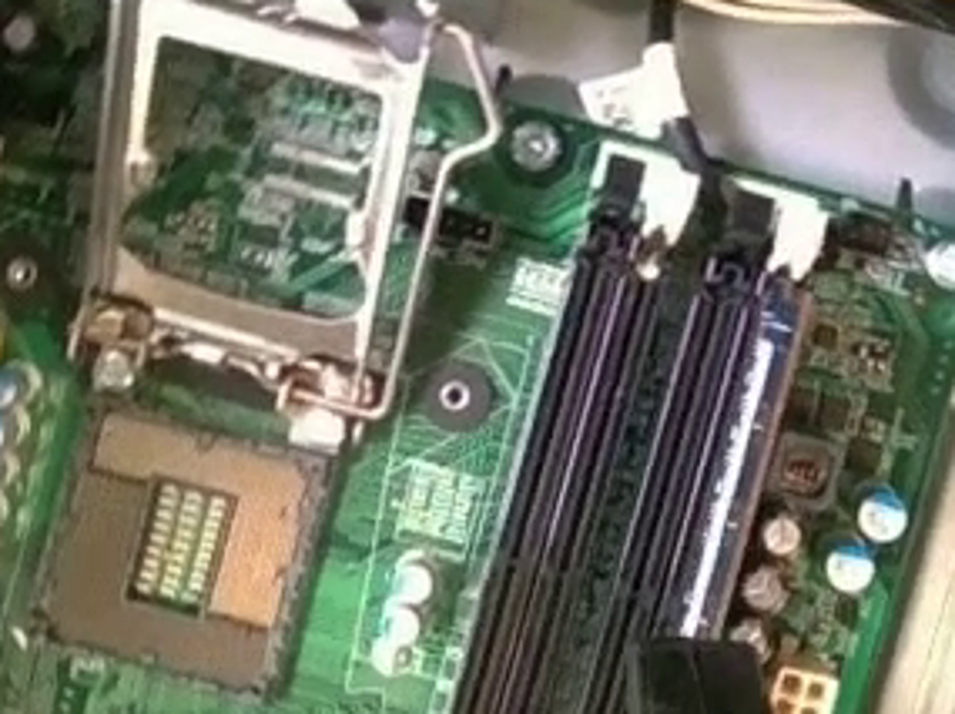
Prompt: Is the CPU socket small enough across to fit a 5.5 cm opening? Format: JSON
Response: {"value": true}

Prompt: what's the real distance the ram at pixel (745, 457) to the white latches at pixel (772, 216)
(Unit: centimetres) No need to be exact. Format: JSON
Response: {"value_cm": 4}

